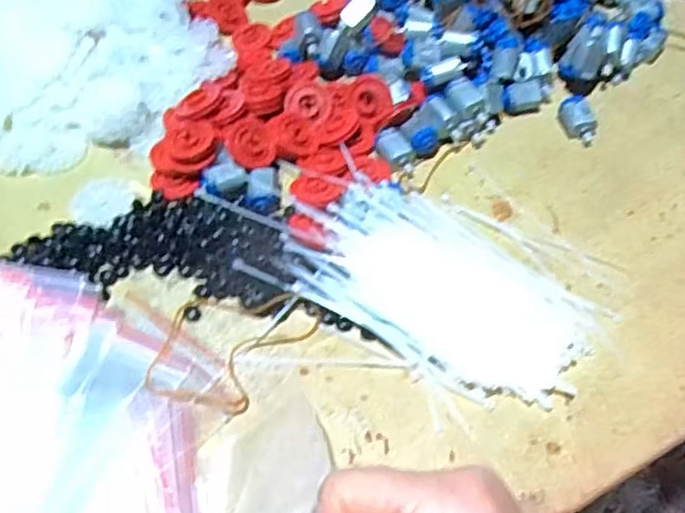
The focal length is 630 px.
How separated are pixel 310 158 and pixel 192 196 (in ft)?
0.262

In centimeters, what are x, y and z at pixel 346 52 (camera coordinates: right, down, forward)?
(0.3, -15.0, 46.2)

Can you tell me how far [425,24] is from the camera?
449 millimetres

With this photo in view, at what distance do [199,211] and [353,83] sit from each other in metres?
0.144

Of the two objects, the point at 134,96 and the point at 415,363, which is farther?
the point at 134,96

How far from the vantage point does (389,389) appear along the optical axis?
1.083ft

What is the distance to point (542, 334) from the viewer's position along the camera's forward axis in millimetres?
341

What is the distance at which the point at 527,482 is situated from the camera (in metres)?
0.299

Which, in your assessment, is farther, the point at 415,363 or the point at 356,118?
the point at 356,118

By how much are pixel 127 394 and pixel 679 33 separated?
1.568 feet

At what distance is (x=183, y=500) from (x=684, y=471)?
2.857 feet

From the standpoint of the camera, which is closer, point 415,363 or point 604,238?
point 415,363

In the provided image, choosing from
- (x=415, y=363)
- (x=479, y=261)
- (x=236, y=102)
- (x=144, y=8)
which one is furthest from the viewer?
(x=144, y=8)

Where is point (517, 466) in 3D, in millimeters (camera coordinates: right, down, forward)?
(85, 102, 305)

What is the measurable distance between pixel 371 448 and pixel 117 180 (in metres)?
0.236

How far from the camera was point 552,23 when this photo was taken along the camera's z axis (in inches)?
17.84

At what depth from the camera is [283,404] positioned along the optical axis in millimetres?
326

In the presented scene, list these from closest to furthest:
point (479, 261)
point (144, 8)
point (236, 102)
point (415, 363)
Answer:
point (415, 363), point (479, 261), point (236, 102), point (144, 8)

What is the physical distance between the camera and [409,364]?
332 mm

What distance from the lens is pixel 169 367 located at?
13.19 inches

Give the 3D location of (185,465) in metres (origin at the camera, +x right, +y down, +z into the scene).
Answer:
(-0.075, 0.101, 0.304)

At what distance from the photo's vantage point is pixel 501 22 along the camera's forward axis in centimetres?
44.5

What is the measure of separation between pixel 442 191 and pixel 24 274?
0.254 m
